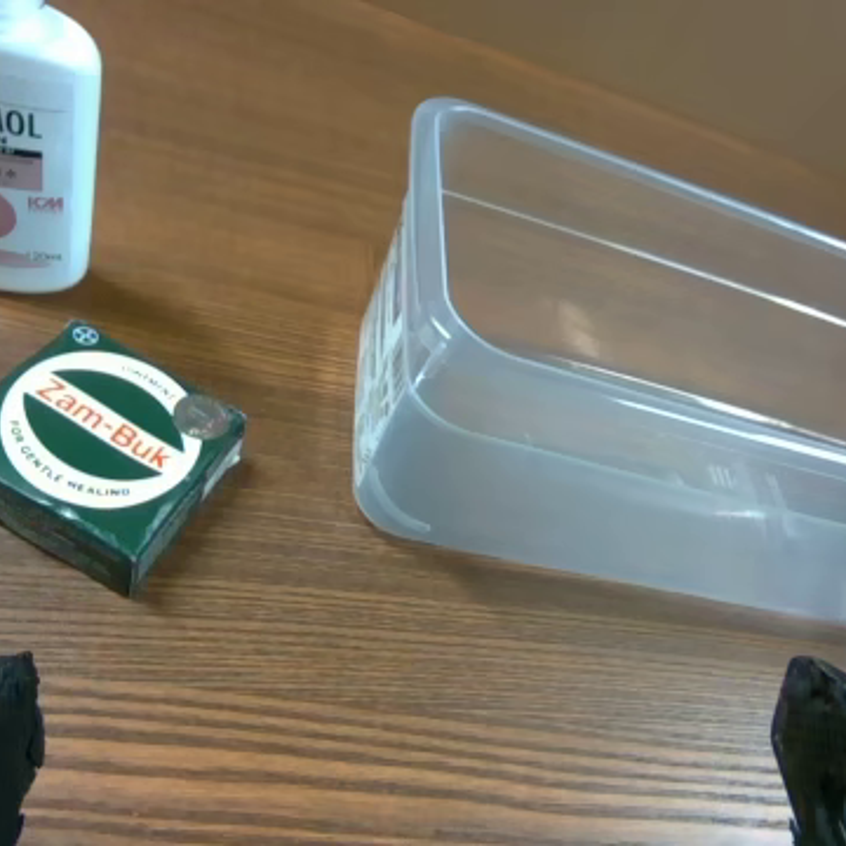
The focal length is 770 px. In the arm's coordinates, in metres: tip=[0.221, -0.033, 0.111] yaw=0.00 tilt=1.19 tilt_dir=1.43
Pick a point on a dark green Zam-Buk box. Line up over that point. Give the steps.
Dark green Zam-Buk box: pixel (88, 454)
Spot straight below the gripper: below the picture
Gap right in the picture ≈ -0.060 m
Gap up in the picture ≈ 0.097 m
Picture right, in the arm's axes = (cos(yaw), sin(yaw)) = (cos(0.00), sin(0.00)) = (1.000, 0.000)
Picture up, in the arm's axes = (-sin(yaw), cos(yaw)) = (0.000, 1.000)
Move = gap right · picture right + gap up · picture up = -0.060 · (1.000, 0.000) + 0.097 · (0.000, 1.000) = (-0.060, 0.097) m
Target = tip + move = (0.221, -0.033) + (-0.060, 0.097) = (0.161, 0.064) m
Distance to move = √((-0.060)² + 0.097²) = 0.114 m
Lined up before moving (within 0.02 m)? 0.114 ≥ 0.02, so no
